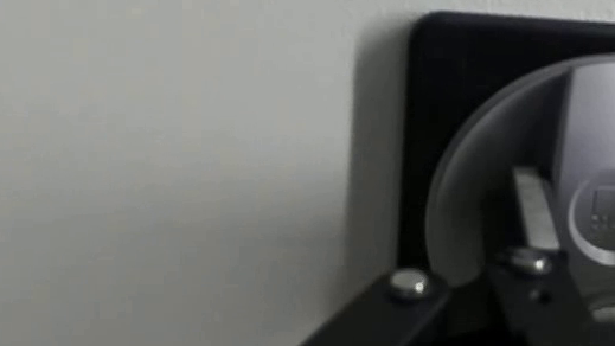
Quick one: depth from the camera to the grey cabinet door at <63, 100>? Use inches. 6.7 in
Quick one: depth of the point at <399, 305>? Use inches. 4.6 in
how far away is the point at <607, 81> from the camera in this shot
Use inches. 5.7 in
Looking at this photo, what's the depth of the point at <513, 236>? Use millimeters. 136 mm
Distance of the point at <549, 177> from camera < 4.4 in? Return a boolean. false
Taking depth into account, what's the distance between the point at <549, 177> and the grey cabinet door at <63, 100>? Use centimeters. 9.7 cm
